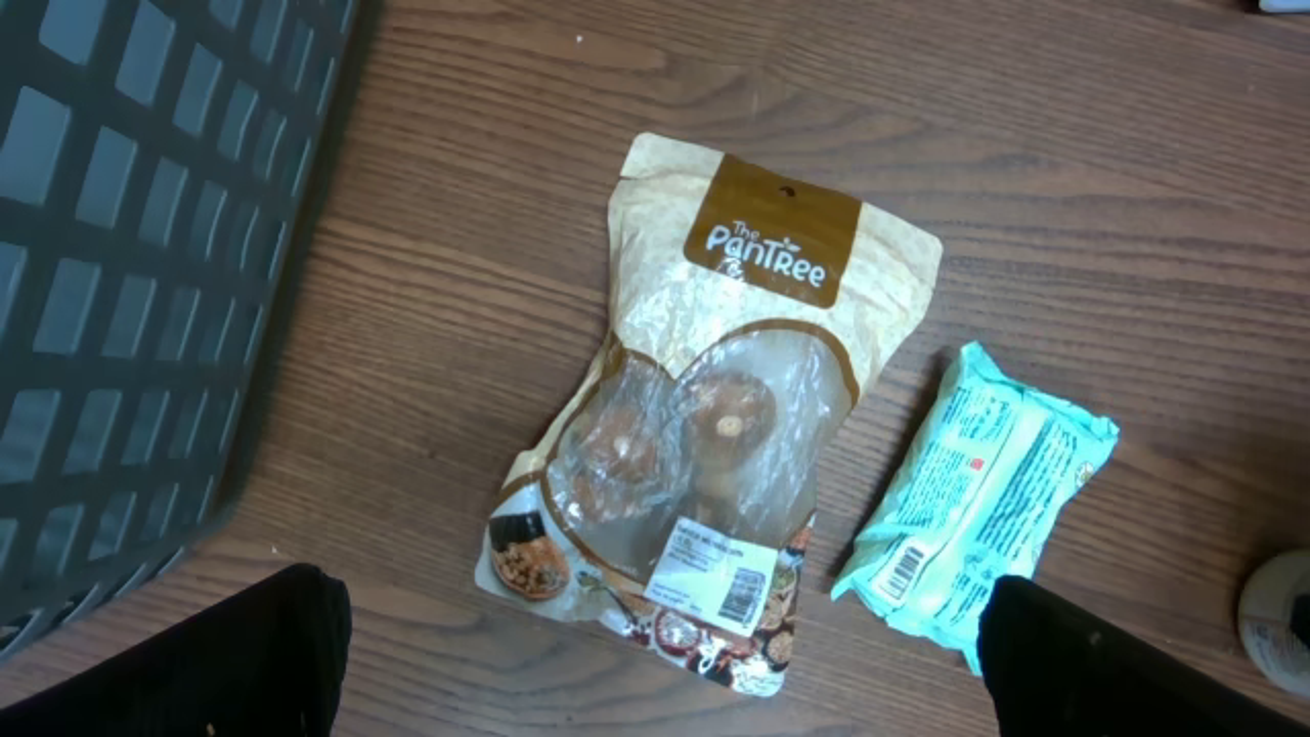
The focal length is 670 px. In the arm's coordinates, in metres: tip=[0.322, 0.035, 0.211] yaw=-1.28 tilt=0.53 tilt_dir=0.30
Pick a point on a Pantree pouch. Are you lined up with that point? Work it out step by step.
Pantree pouch: pixel (770, 277)
Where the gripper would land: (656, 483)
Offset right in the image ≈ 0.047 m
Offset up in the image ≈ 0.088 m
Image right, in the arm's axes = (cos(yaw), sin(yaw)) = (cos(-1.28), sin(-1.28)) = (0.287, -0.958)
Image up, in the arm's axes = (-sin(yaw), cos(yaw)) = (0.958, 0.287)
Move = offset right × image right + offset up × image up = 0.047 × (0.287, -0.958) + 0.088 × (0.958, 0.287) = (0.098, -0.020) m
Goal = tip + move = (0.322, 0.035) + (0.098, -0.020) = (0.420, 0.015) m
Length of the move = √(0.098² + (-0.020)²) = 0.100 m
Lined up (within 0.02 m)? 0.100 ≥ 0.02, so no
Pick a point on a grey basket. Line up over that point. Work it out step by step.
Grey basket: pixel (175, 111)
Where the gripper would land: (656, 483)
Offset right in the image ≈ -0.143 m
Offset up in the image ≈ 0.116 m
Image right, in the arm's axes = (cos(yaw), sin(yaw)) = (cos(-1.28), sin(-1.28)) = (0.287, -0.958)
Image up, in the arm's axes = (-sin(yaw), cos(yaw)) = (0.958, 0.287)
Move = offset right × image right + offset up × image up = -0.143 × (0.287, -0.958) + 0.116 × (0.958, 0.287) = (0.070, 0.170) m
Goal = tip + move = (0.322, 0.035) + (0.070, 0.170) = (0.392, 0.205) m
Length of the move = √(0.070² + 0.170²) = 0.184 m
Lined up already (within 0.02 m)? 0.184 ≥ 0.02, so no
